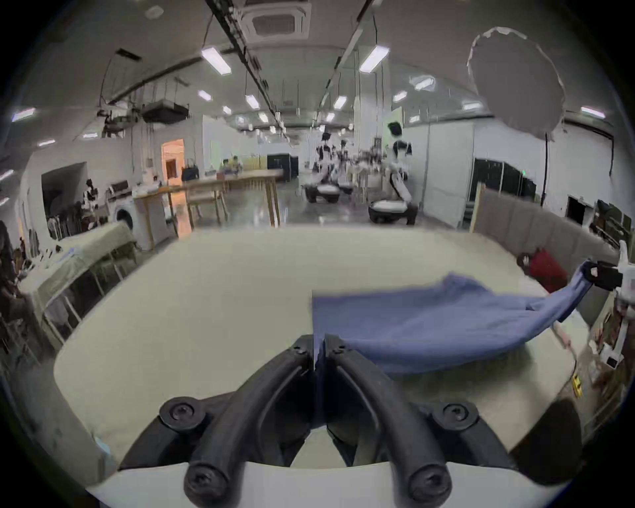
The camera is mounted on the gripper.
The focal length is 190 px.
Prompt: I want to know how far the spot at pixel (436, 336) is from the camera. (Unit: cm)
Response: 33 cm

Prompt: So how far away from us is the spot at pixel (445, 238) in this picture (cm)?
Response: 95 cm

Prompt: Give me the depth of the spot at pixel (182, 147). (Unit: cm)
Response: 487 cm

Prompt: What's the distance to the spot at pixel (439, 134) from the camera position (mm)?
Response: 2290 mm

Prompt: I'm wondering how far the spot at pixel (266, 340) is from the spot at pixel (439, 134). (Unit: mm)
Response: 3632 mm

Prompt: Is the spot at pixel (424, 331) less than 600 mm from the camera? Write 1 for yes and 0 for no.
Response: 1

